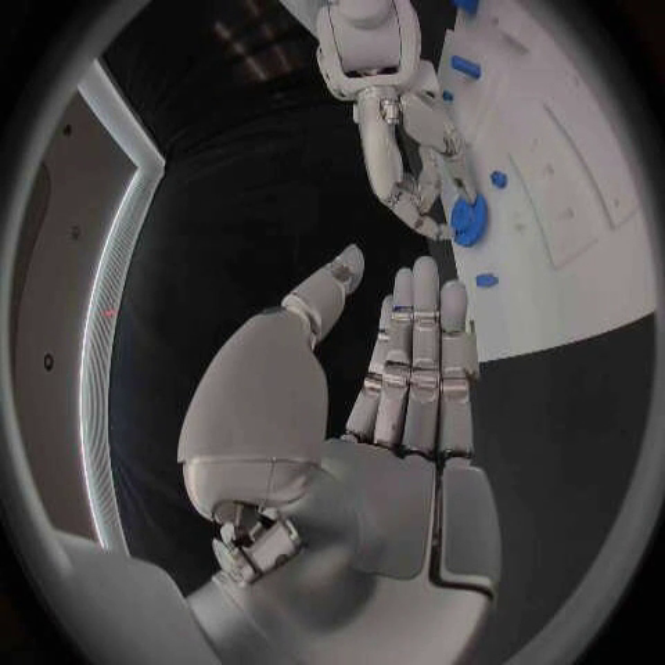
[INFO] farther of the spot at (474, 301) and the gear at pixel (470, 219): the spot at (474, 301)
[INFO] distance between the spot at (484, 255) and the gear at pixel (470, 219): 4.3 cm
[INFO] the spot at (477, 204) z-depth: 18.3 cm
